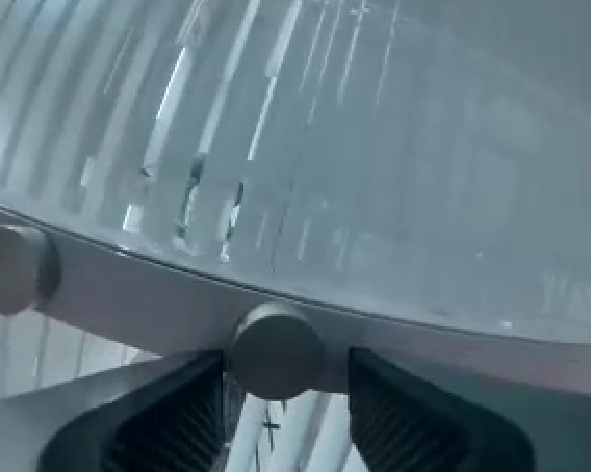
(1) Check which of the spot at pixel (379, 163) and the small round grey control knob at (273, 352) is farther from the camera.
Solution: spot at pixel (379, 163)
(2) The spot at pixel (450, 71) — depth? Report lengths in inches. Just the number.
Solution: 6.3
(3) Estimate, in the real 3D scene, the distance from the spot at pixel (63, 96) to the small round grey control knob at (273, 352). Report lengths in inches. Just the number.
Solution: 6.0
